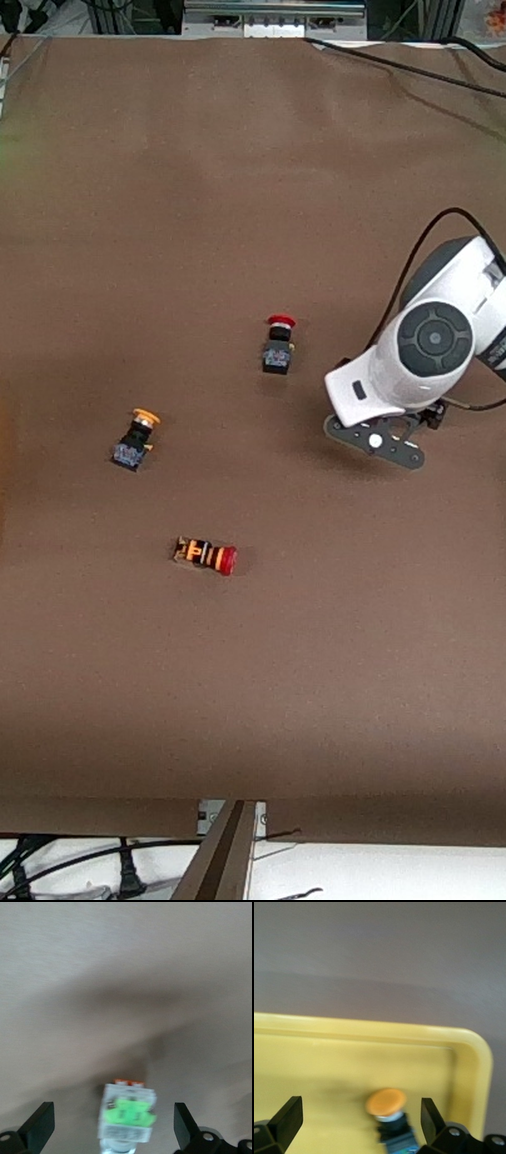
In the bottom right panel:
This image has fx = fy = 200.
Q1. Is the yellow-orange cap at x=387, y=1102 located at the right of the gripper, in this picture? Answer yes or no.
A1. yes

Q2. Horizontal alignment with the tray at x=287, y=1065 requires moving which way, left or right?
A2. left

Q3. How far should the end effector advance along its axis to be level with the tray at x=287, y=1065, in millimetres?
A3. about 52 millimetres

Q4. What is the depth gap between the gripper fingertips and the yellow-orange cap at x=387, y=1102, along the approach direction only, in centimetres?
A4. about 4 centimetres

